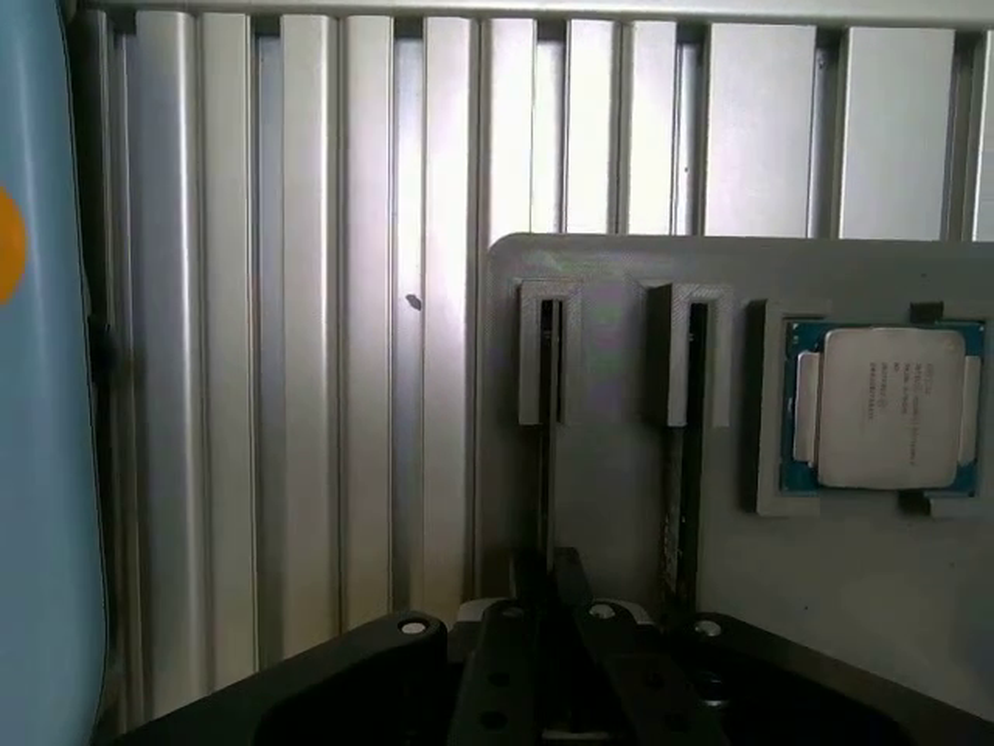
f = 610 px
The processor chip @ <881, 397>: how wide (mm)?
Approximately 51 millimeters.
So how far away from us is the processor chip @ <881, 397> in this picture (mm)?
Approximately 157 millimeters.
